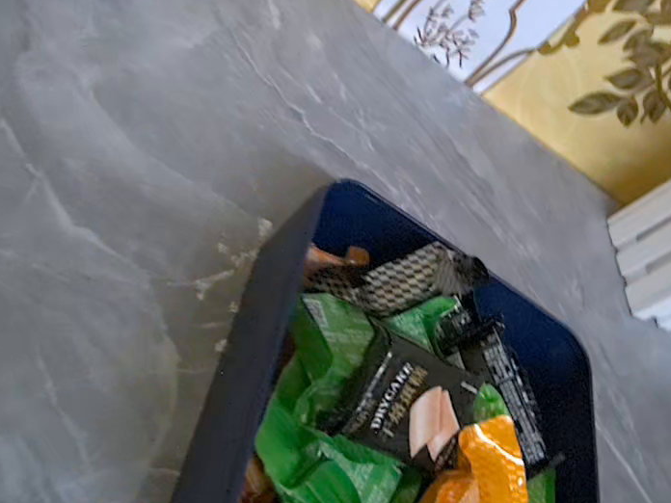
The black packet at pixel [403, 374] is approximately 4 cm in width.
